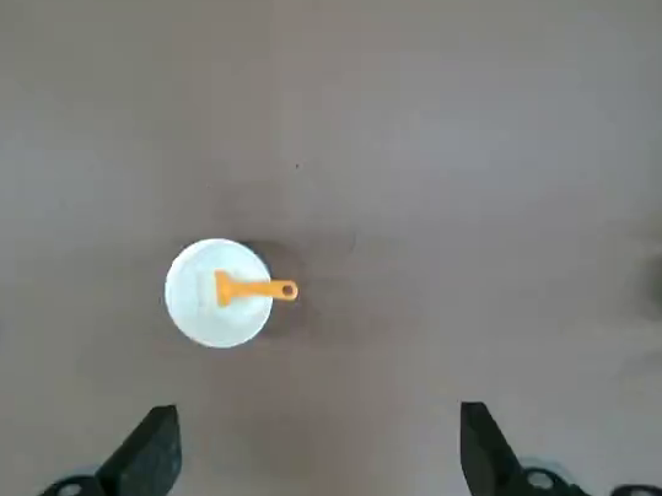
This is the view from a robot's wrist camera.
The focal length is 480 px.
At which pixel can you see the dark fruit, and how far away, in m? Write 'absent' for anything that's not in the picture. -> absent
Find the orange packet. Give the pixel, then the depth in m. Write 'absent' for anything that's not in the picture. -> absent
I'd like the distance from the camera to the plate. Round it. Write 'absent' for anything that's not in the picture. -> around 0.56 m
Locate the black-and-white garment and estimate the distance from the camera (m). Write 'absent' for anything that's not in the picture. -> absent
